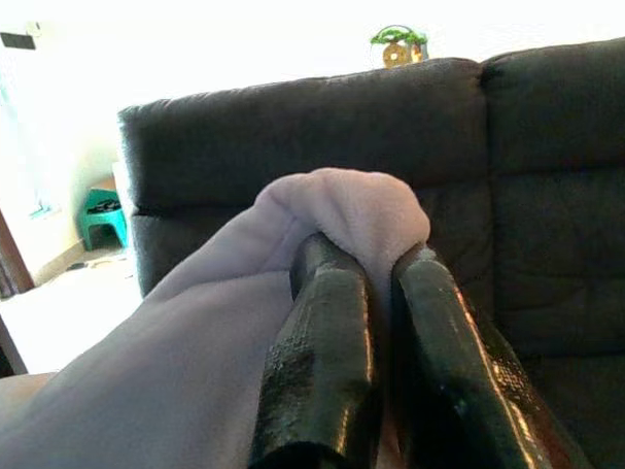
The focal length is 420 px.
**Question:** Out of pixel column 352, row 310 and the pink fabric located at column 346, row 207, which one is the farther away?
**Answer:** It's the pink fabric located at column 346, row 207.

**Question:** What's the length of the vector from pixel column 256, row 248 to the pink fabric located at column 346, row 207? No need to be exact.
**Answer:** Approximately 1 inch.

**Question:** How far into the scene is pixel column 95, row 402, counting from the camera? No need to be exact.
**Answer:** Around 3 inches.

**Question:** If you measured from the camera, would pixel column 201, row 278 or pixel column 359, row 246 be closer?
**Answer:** Pretty sure it's pixel column 359, row 246.

